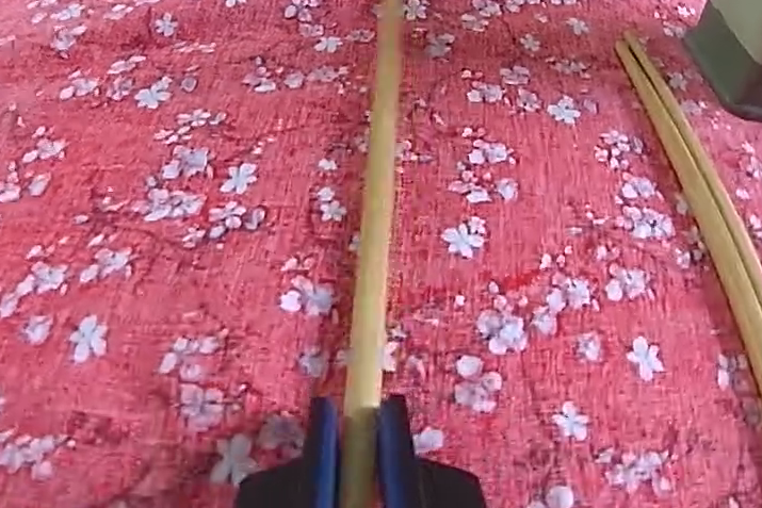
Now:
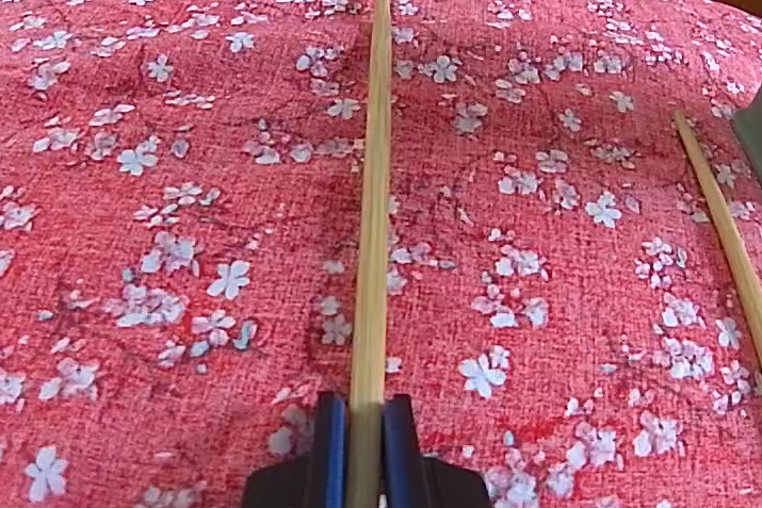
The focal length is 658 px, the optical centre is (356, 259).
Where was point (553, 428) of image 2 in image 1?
[531, 278]
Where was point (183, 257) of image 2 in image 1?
[199, 164]
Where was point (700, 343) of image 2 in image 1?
[659, 211]
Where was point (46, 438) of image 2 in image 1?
[87, 311]
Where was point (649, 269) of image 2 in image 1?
[608, 154]
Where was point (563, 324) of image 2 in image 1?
[531, 198]
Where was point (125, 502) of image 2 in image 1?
[157, 354]
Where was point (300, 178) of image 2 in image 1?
[294, 100]
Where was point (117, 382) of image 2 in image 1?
[148, 262]
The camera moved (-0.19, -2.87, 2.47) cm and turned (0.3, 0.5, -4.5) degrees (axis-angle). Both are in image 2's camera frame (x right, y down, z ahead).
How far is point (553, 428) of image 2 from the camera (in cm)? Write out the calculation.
Match in image 1: (531, 278)
Lens distortion: too large to triangulate
Depth by eye ≈ 13.7 cm
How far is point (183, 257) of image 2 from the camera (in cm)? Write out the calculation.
Match in image 1: (199, 164)
Lens distortion: small
Corrected for the turn = (199, 164) rotated by (-0.3, -0.5, 4.5) degrees = (201, 155)
Shift in y = 155 − 257 = -102 px
Pixels from centre = 155 − 259 = -104 px
Depth = (focal length × move down − pixels from centre × move ahead) / shift = (658 × (-2.87) − (-104) × 2.47) / (-102) = (-1888.46 − (-256.88)) / (-102) = -1631.58 / (-102) = 16.0 cm
